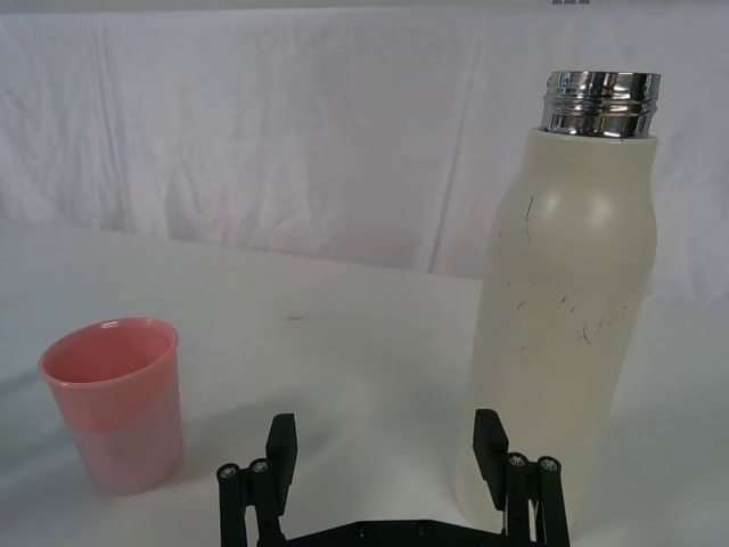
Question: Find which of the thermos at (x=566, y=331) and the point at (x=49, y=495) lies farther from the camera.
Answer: The point at (x=49, y=495)

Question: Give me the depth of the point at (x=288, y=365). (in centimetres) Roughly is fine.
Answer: Approx. 38 cm

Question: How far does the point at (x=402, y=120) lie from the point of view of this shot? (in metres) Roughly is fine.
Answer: Approx. 0.56 m

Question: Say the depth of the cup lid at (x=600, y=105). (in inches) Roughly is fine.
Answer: Approx. 6 in

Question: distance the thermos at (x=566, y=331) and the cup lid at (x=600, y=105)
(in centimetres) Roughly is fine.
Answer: Approx. 9 cm

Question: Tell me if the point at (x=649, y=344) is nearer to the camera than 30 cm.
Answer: No

